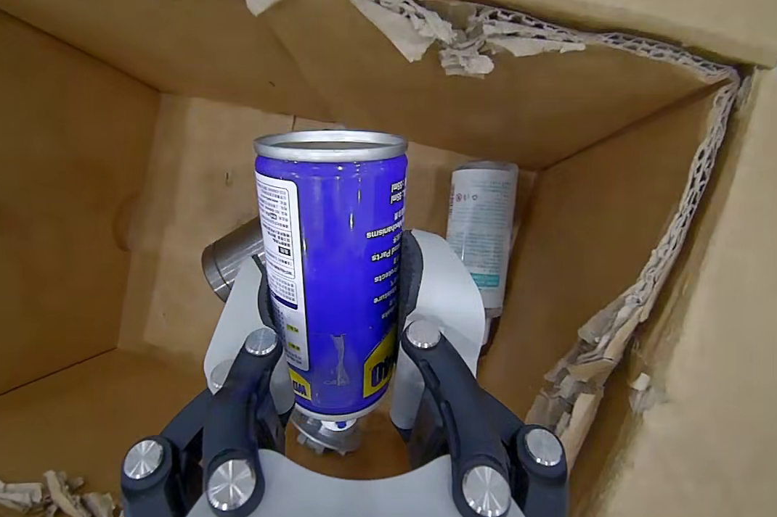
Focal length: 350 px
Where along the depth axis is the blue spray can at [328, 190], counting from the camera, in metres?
0.085 m
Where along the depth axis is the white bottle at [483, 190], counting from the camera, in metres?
0.205 m
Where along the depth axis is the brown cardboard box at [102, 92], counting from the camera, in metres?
0.216 m
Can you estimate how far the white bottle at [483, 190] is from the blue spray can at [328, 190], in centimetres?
14.4 cm
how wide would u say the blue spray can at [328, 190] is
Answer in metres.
0.038 m
